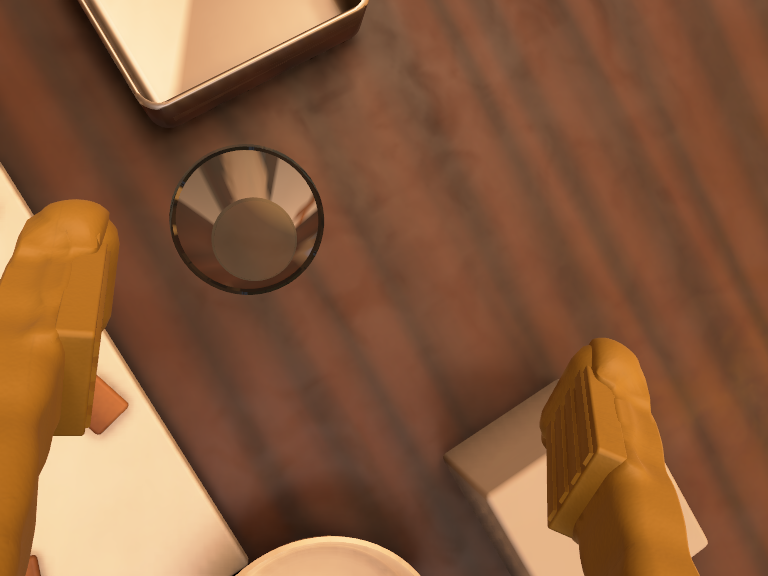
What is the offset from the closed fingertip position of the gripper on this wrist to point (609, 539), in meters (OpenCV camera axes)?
(0.045, 0.033, -0.037)

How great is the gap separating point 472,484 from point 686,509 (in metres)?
0.10

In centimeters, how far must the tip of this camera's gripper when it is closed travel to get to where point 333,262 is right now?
17.9

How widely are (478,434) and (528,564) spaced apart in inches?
2.97

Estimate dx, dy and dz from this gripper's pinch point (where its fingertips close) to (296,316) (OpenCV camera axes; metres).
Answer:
(-0.038, 0.006, 0.173)

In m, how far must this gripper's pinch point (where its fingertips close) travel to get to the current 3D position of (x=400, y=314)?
0.18

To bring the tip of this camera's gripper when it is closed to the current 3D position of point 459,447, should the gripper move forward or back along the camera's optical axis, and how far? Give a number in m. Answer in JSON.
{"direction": "forward", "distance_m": 0.181}

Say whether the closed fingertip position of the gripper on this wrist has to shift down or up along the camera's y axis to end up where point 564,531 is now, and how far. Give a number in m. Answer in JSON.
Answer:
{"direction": "down", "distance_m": 0.038}

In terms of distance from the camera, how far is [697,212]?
35.2 cm

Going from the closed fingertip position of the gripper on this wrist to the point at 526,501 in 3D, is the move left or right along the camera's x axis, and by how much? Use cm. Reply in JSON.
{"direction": "right", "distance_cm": 6.9}

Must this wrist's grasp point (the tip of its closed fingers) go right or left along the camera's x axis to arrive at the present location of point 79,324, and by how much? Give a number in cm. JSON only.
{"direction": "left", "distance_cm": 3.9}

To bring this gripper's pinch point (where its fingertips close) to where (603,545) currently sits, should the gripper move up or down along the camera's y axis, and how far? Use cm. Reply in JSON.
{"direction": "down", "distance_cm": 3.4}

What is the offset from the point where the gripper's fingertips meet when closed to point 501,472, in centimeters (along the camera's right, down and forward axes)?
(6.0, 7.4, 13.0)

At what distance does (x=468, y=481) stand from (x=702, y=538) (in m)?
0.11

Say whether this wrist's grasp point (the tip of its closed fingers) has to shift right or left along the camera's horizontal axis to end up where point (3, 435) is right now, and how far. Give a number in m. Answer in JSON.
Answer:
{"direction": "left", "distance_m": 0.038}

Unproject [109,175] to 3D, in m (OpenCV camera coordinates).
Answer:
(-0.135, -0.055, 0.292)

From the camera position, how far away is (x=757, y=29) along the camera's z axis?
36.2cm

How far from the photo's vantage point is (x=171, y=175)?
29.8 centimetres

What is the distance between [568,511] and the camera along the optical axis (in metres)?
0.11

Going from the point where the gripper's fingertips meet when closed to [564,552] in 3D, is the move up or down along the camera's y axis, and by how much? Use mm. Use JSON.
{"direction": "down", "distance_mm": 106}
